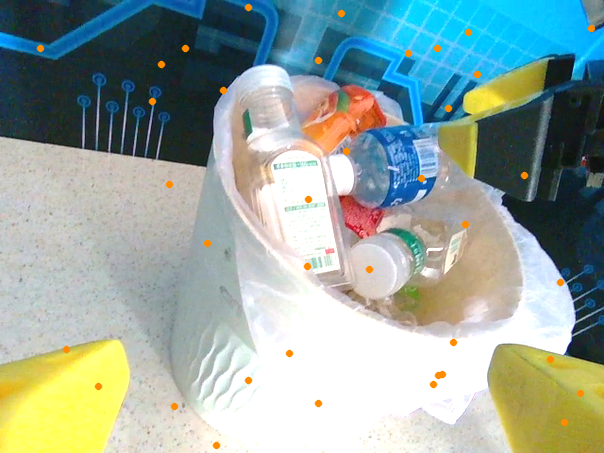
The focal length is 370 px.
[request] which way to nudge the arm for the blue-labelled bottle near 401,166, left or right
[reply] right
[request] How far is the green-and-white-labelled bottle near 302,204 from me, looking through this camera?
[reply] 22.0 cm
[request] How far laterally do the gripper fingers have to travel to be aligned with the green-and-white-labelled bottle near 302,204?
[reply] 0.3 cm to the left
